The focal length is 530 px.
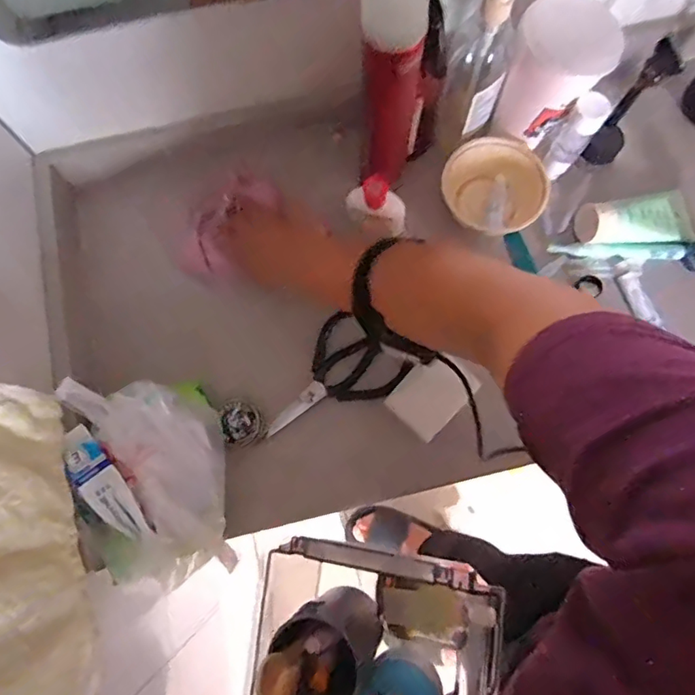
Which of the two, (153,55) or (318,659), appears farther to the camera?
(153,55)

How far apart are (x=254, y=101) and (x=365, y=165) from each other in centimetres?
14.8

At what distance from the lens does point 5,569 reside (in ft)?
1.119

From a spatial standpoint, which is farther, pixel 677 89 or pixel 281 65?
pixel 677 89

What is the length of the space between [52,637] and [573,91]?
2.078 ft

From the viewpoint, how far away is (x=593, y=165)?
620 millimetres

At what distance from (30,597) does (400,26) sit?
489 mm

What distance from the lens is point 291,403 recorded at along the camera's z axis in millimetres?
559

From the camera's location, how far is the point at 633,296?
0.581 m

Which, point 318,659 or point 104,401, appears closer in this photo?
point 318,659

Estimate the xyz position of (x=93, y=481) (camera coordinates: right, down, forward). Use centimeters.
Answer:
(-22.9, 12.0, 47.4)

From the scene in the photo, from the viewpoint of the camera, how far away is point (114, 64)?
0.553 metres

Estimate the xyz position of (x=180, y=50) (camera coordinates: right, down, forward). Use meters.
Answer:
(-0.182, -0.323, 0.564)

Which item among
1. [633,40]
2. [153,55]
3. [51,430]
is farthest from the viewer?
[633,40]

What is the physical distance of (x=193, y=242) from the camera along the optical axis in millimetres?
593

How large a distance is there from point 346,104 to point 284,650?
53.8 centimetres

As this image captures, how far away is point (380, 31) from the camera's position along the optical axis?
413mm

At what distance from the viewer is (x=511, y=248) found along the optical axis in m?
0.607

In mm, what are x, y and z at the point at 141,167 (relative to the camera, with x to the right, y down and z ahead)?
(-235, -206, 593)

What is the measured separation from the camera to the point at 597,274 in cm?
59.7

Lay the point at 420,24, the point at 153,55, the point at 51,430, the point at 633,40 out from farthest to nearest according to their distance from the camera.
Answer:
1. the point at 633,40
2. the point at 153,55
3. the point at 51,430
4. the point at 420,24

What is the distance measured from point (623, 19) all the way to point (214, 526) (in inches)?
28.92

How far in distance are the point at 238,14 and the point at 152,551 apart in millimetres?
540
